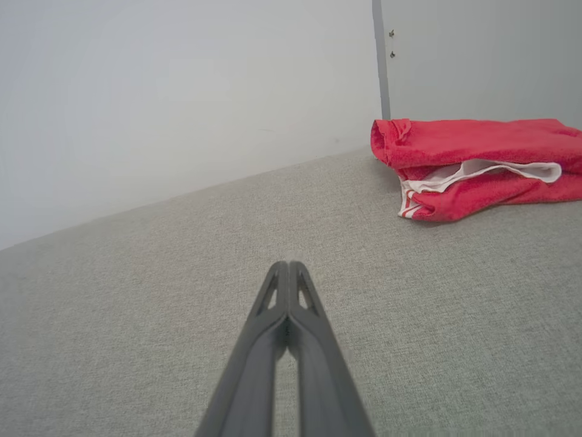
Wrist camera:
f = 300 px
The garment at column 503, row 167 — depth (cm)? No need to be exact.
26 centimetres
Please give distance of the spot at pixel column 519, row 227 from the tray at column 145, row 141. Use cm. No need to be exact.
No tray visible
